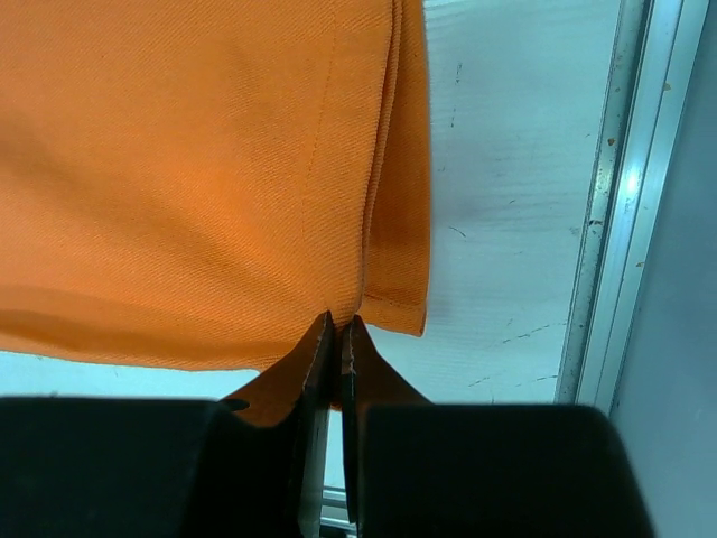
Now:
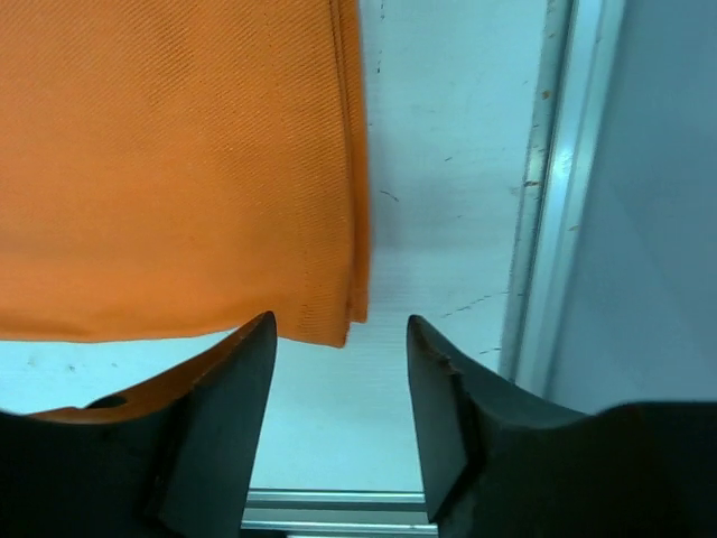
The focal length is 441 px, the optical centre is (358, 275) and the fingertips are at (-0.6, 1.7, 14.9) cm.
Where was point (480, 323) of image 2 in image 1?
[539, 350]
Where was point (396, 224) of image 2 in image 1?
[459, 256]
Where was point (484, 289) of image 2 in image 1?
[544, 319]
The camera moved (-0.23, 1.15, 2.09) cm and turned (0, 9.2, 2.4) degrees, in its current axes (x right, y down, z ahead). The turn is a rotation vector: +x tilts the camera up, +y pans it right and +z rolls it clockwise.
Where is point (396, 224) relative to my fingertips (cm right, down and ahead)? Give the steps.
In image 1: (459, 256)
Lens distortion: small
With the camera's turn undone = (459, 256) rotated by (0, -9.2, -2.4) degrees = (386, 254)
Parallax in y = 254 - 224 = 30 px
Pixels from centre = 254 - 275 = -21 px
Depth = (focal length × move down - pixels from centre × move ahead) / parallax = (441 × 1.15 - (-21) × 2.09) / 30 = (507.15 - (-43.89)) / 30 = 551.04 / 30 = 18.4 cm
Right of the camera = (x - centre x) × depth / focal length = (396 - 358) × 18.4 / 441 = 1.6 cm
Down from the camera = (y - centre y) × depth / focal length = (224 - 275) × 18.4 / 441 = -2.1 cm
Offset = (right, down, depth) - fingertips = (1.6, -2.1, 18.4) - (-0.6, 1.7, 14.9) = (2.2, -3.8, 3.5) cm
If I closed now, would that point be between the fingertips? no
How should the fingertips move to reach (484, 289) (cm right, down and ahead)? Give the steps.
In image 1: (544, 319)
Lens distortion: small
With the camera's turn undone = (544, 319) rotated by (0, -9.2, -2.4) degrees = (467, 311)
Parallax in y = 311 - 289 = 22 px
Pixels from centre = 311 - 275 = 36 px
Depth = (focal length × move down - pixels from centre × move ahead) / parallax = (441 × 1.15 - 36 × 2.09) / 22 = (507.15 - 75.24) / 22 = 431.91 / 22 = 19.6 cm
Right of the camera = (x - centre x) × depth / focal length = (484 - 358) × 19.6 / 441 = 5.6 cm
Down from the camera = (y - centre y) × depth / focal length = (289 - 275) × 19.6 / 441 = 0.6 cm
Offset = (right, down, depth) - fingertips = (5.6, 0.6, 19.6) - (-0.6, 1.7, 14.9) = (6.2, -1.1, 4.7) cm
If I closed now, would that point be between the fingertips? no
